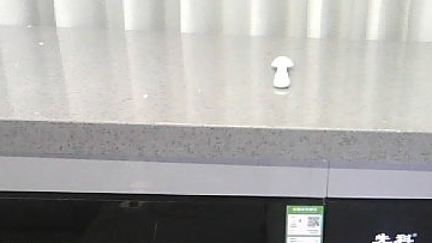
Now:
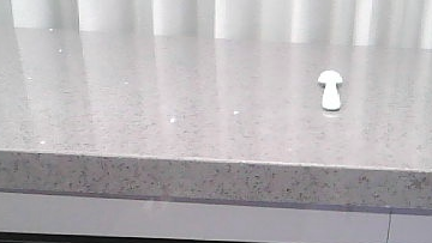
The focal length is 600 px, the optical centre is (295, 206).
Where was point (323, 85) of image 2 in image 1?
[275, 69]
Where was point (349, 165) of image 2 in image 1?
[292, 127]
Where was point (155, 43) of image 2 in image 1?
[126, 36]
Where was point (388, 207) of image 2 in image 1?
[325, 161]
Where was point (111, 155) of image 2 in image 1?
[95, 121]
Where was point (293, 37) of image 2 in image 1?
[252, 31]
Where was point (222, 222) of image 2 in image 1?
[189, 177]
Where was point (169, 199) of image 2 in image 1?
[145, 159]
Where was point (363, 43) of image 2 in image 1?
[314, 36]
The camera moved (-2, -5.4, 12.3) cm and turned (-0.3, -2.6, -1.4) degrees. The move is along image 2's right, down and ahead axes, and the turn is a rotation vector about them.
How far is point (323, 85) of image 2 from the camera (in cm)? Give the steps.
Same point in image 1: (275, 69)
Lens distortion: small
Without the rotation = (275, 69) rotated by (0.3, 2.6, 1.4) degrees = (306, 66)
Disparity in y = 66 - 85 = -19 px
Pixels from centre = 66 - 206 = -140 px
Depth = (focal length * move down - pixels from centre * move ahead) / disparity = (600 * (-5.4) - (-140) * 12.3) / (-19) = (-3240 - (-1722)) / (-19) = -1518 / (-19) = 79.9 cm
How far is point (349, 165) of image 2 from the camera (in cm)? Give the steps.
Same point in image 1: (292, 127)
Lens distortion: small
Without the rotation = (292, 127) rotated by (0.3, 2.6, 1.4) degrees = (321, 124)
Disparity in y = 124 - 165 = -41 px
Pixels from centre = 124 - 206 = -82 px
Depth = (focal length * move down - pixels from centre * move ahead) / disparity = (600 * (-5.4) - (-82) * 12.3) / (-41) = (-3240 - (-1008.6)) / (-41) = -2231.4 / (-41) = 54.4 cm
